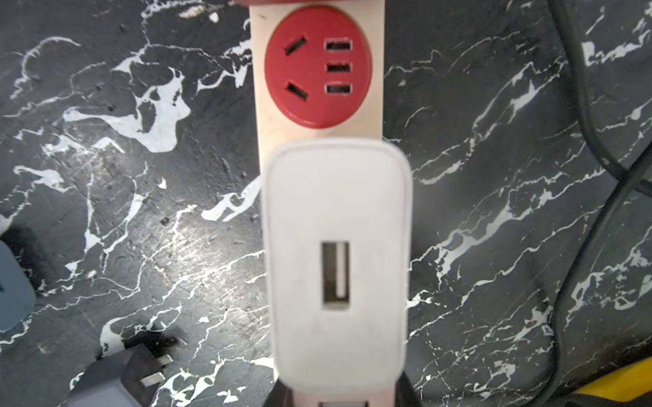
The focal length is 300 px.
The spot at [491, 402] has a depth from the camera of 25.0 centimeters.
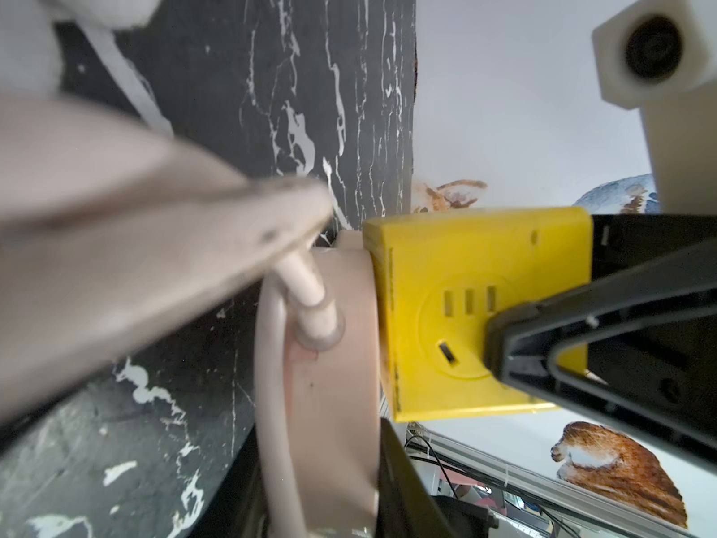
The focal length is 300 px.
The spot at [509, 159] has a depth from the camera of 43.9 centimeters.
